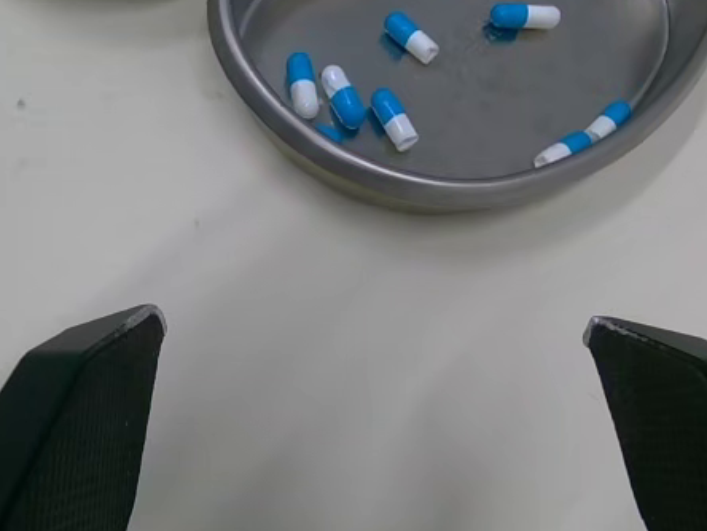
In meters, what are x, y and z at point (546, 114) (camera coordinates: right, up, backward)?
(0.060, 0.047, -0.196)

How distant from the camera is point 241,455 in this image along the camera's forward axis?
13.6 centimetres

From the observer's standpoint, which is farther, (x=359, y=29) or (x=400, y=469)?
(x=359, y=29)

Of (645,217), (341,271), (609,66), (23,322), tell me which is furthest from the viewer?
(609,66)

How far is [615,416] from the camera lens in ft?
0.32

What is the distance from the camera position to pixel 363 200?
17.0cm

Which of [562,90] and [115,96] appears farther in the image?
[562,90]

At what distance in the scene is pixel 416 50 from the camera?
0.19m

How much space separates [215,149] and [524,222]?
0.287 ft

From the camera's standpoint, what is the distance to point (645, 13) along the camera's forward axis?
0.717 ft

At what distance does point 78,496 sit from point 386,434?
9.0 centimetres

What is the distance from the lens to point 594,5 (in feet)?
0.71

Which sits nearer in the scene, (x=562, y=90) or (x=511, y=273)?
(x=511, y=273)

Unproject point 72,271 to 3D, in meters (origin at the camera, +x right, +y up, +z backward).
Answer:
(-0.068, -0.002, -0.148)

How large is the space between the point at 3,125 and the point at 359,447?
0.12m

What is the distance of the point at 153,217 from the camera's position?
157mm

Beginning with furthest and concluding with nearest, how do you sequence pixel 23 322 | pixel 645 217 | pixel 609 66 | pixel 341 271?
pixel 609 66, pixel 645 217, pixel 341 271, pixel 23 322

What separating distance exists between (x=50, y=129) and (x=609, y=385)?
0.479 feet

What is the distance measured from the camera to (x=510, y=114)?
7.59 inches

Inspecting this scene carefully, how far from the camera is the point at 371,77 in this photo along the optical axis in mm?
188

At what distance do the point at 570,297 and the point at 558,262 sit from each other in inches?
0.42

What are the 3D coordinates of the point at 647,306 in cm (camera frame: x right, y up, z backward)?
(7.9, -1.1, -17.0)
